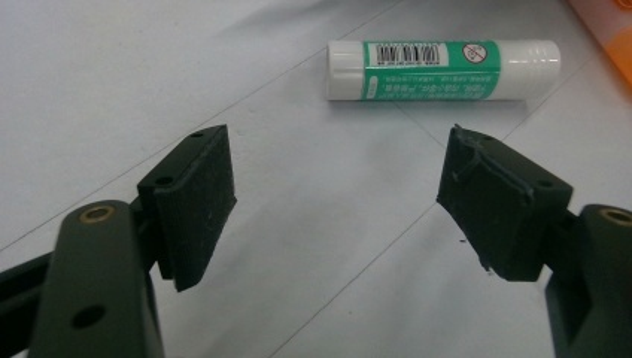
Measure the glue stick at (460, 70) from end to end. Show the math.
True size ≈ 9.6 cm
Edge pixels: (328, 70), (558, 70)
Size in the image = 558 − 328 = 230 px
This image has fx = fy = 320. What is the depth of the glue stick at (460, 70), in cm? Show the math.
Distance = focal length × true size / size in the image = 320 × 9.6 / 230 = 13.4 cm
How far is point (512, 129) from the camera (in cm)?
14.7
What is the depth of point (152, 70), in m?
0.158
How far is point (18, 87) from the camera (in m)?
0.152
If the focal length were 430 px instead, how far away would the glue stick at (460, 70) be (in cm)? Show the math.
Distance = focal length × true size / size in the image = 430 × 9.6 / 230 = 17.9 cm
